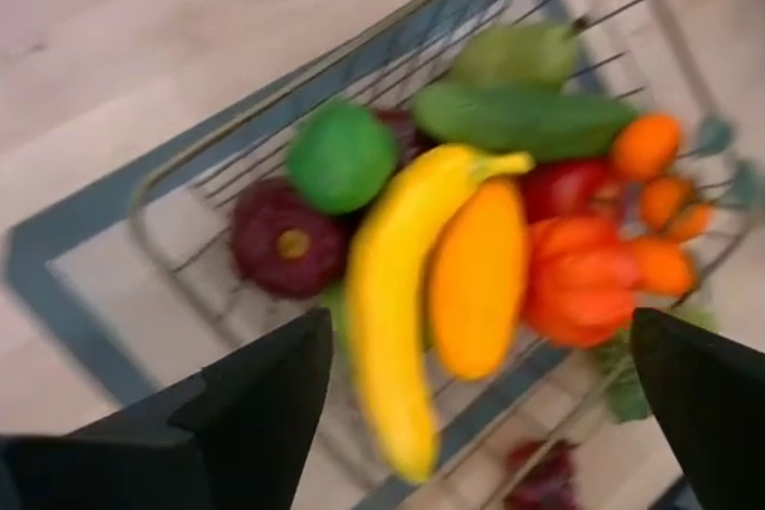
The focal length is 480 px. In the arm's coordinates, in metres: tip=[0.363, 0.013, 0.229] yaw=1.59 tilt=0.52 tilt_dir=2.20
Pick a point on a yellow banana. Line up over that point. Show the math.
Yellow banana: pixel (395, 296)
Spot straight below the gripper: (330, 267)
Gap right in the picture: about 0.025 m
Gap up in the picture: about -0.011 m
Picture right, in the arm's axes = (cos(yaw), sin(yaw)) = (cos(1.59), sin(1.59)) = (-0.019, 1.000)
Picture up, in the arm's axes = (-sin(yaw), cos(yaw)) = (-1.000, -0.019)
Move = gap right * picture right + gap up * picture up = 0.025 * (-0.019, 1.000) + (-0.011) * (-1.000, -0.019) = (0.011, 0.025) m
Goal = tip + move = (0.363, 0.013) + (0.011, 0.025) = (0.374, 0.038) m
Length of the move = sqrt(0.011^2 + 0.025^2) = 0.027 m
Lined up already (within 0.02 m)? 0.027 >= 0.02, so no
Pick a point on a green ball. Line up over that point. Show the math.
Green ball: pixel (340, 155)
Spot straight below the gripper: (330, 267)
Gap right in the picture: about -0.005 m, after correcting for the viewing angle (in raw pixels, the point is right of the landing spot)
Gap up in the picture: about 0.052 m
Picture right, in the arm's axes = (cos(yaw), sin(yaw)) = (cos(1.59), sin(1.59)) = (-0.019, 1.000)
Picture up, in the arm's axes = (-sin(yaw), cos(yaw)) = (-1.000, -0.019)
Move = gap right * picture right + gap up * picture up = -0.005 * (-0.019, 1.000) + 0.052 * (-1.000, -0.019) = (-0.052, -0.006) m
Goal = tip + move = (0.363, 0.013) + (-0.052, -0.006) = (0.311, 0.007) m
Length of the move = sqrt((-0.052)^2 + (-0.006)^2) = 0.052 m
Lined up already (within 0.02 m)? 0.052 >= 0.02, so no
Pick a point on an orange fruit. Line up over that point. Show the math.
Orange fruit: pixel (476, 278)
Spot straight below the gripper: (330, 267)
Gap right in the picture: about 0.065 m
Gap up in the picture: about -0.004 m
Picture right, in the arm's axes = (cos(yaw), sin(yaw)) = (cos(1.59), sin(1.59)) = (-0.019, 1.000)
Picture up, in the arm's axes = (-sin(yaw), cos(yaw)) = (-1.000, -0.019)
Move = gap right * picture right + gap up * picture up = 0.065 * (-0.019, 1.000) + (-0.004) * (-1.000, -0.019) = (0.003, 0.065) m
Goal = tip + move = (0.363, 0.013) + (0.003, 0.065) = (0.366, 0.078) m
Length of the move = sqrt(0.003^2 + 0.065^2) = 0.065 m
Lined up already (within 0.02 m)? 0.065 >= 0.02, so no
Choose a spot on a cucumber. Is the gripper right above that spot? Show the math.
Cucumber: pixel (530, 118)
Spot straight below the gripper: (330, 267)
Gap right in the picture: about 0.105 m
Gap up in the picture: about 0.080 m
Picture right, in the arm's axes = (cos(yaw), sin(yaw)) = (cos(1.59), sin(1.59)) = (-0.019, 1.000)
Picture up, in the arm's axes = (-sin(yaw), cos(yaw)) = (-1.000, -0.019)
Move = gap right * picture right + gap up * picture up = 0.105 * (-0.019, 1.000) + 0.080 * (-1.000, -0.019) = (-0.082, 0.103) m
Goal = tip + move = (0.363, 0.013) + (-0.082, 0.103) = (0.281, 0.116) m
Length of the move = sqrt((-0.082)^2 + 0.103^2) = 0.132 m
Lined up (within 0.02 m)? 0.132 >= 0.02, so no
